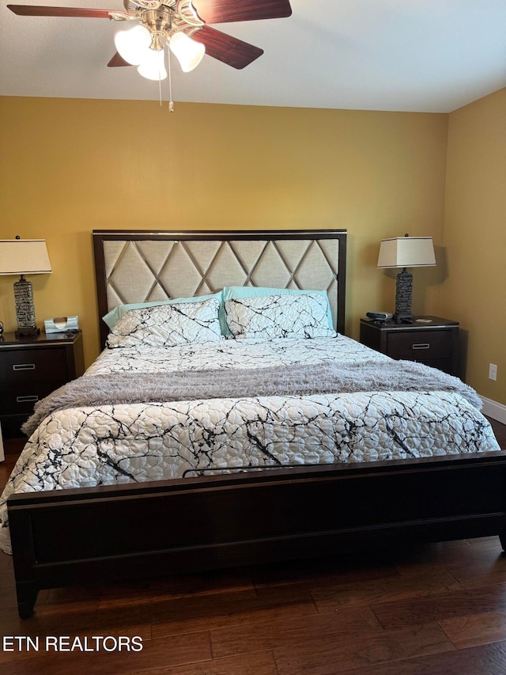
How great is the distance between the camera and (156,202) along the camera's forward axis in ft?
12.0

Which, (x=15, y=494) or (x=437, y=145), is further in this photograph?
(x=437, y=145)

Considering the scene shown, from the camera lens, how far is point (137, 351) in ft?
9.64

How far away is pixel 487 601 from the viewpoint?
66.5 inches

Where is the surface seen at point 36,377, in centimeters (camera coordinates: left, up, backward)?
(158, -29, -327)

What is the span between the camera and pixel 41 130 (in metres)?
3.43

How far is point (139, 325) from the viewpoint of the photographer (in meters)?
3.18

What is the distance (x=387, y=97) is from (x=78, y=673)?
3990 mm

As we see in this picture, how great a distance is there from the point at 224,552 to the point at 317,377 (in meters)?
0.87

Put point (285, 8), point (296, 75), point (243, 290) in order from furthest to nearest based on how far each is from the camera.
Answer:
1. point (243, 290)
2. point (296, 75)
3. point (285, 8)

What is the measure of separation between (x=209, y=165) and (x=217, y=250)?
0.70m

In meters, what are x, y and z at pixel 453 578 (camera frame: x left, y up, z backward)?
(-0.81, -0.97, -1.81)

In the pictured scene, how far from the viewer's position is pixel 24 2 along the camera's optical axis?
219cm

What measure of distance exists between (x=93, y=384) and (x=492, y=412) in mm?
3081

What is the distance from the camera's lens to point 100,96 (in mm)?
3420

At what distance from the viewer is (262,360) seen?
2.64 metres

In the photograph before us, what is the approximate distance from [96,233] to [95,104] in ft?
3.23

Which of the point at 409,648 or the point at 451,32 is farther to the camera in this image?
the point at 451,32

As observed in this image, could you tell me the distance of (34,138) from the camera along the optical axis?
3436mm

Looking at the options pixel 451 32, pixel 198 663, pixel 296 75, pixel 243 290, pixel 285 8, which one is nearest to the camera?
pixel 198 663

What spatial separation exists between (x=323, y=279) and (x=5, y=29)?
2.68 m

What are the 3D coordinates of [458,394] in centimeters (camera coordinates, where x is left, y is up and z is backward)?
(-92, -25, -200)

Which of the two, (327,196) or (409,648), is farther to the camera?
(327,196)
